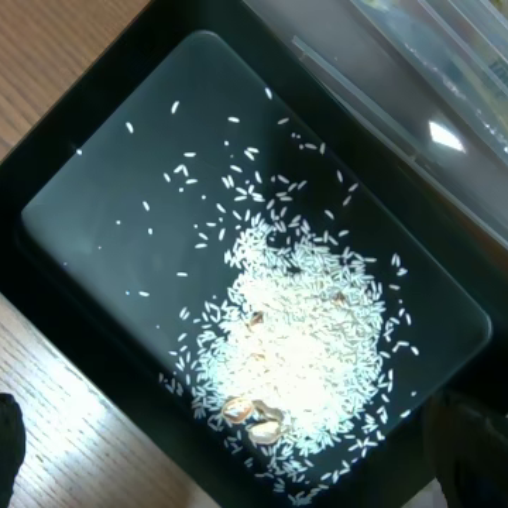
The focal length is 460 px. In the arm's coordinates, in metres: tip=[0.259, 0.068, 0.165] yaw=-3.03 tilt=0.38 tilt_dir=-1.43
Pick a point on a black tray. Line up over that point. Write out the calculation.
Black tray: at (34, 227)
Where the gripper would land: (221, 290)
Error right in the image ≈ -0.112 m
Error up in the image ≈ 0.035 m
Image right, in the arm's axes = (cos(yaw), sin(yaw)) = (cos(-3.03), sin(-3.03)) = (-0.994, -0.111)
Image up, in the arm's axes = (-sin(yaw), cos(yaw)) = (0.111, -0.994)
Move = error right × image right + error up × image up = -0.112 × (-0.994, -0.111) + 0.035 × (0.111, -0.994) = (0.115, -0.022) m
Goal = tip + move = (0.259, 0.068) + (0.115, -0.022) = (0.374, 0.046) m
Distance to move = √(0.115² + (-0.022)²) = 0.117 m
Lined up already (within 0.02 m)? 0.117 ≥ 0.02, so no
